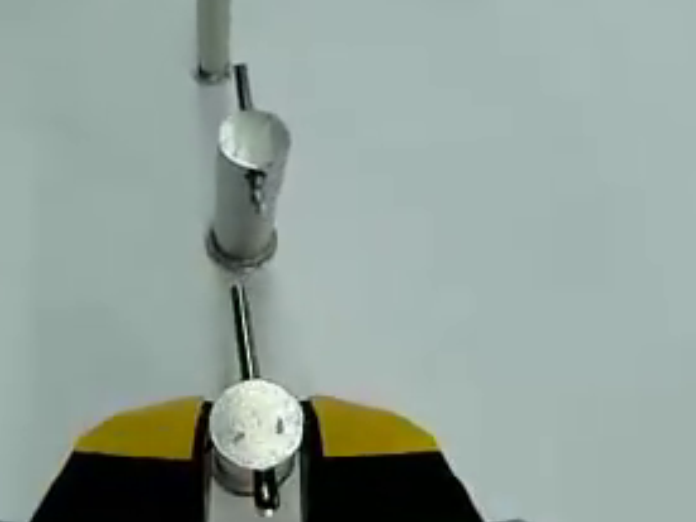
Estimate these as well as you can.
camera-to-spot at x=354, y=223 distance (inches) = 8
the spot at x=591, y=313 depth (inches) = 9
distance camera to the spot at x=470, y=175 (inches) = 9
the spot at x=235, y=137 distance to camera (inches) = 5
depth to the spot at x=614, y=505 (inches) = 7
nearest to cam (the spot at x=583, y=397|the spot at x=313, y=11) = spot at x=583, y=397
